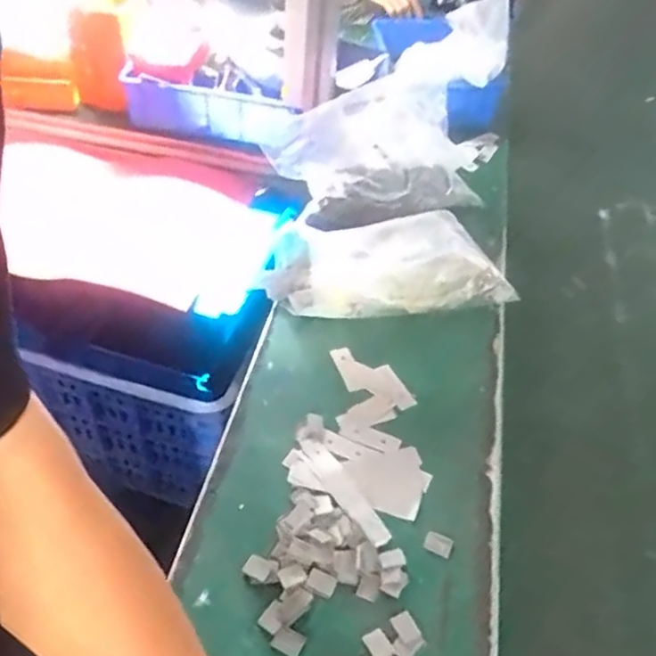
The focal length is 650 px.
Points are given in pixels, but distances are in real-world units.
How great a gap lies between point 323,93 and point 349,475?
0.577m

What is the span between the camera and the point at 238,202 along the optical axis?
1.054m

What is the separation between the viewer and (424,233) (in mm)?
810

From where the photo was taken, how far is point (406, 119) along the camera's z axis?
3.161 feet

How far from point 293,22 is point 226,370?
0.502 m

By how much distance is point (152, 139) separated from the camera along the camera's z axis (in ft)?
3.518

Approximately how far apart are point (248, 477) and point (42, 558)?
34.9 centimetres

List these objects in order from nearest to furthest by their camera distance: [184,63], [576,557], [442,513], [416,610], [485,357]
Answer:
[416,610] → [442,513] → [485,357] → [576,557] → [184,63]

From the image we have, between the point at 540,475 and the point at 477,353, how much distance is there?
248 millimetres

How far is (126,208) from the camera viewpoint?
3.707ft

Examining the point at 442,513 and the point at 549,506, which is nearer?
the point at 442,513

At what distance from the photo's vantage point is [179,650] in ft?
1.124

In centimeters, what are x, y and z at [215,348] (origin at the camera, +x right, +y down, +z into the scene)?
(-15.4, 2.9, 89.3)

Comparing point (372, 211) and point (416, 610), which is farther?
point (372, 211)

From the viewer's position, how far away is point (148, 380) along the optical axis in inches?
36.29

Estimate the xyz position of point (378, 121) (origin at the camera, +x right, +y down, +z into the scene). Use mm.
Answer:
(79, -323, 1025)

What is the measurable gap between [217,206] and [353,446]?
0.546 meters

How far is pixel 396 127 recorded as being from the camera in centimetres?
99.6

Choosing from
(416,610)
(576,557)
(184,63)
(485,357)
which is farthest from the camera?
(184,63)

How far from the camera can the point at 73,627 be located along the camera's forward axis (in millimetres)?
318

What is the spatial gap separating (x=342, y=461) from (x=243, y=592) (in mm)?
163

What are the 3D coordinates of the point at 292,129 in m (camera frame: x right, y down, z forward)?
(-0.053, -0.301, 0.993)

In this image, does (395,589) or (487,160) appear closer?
(395,589)
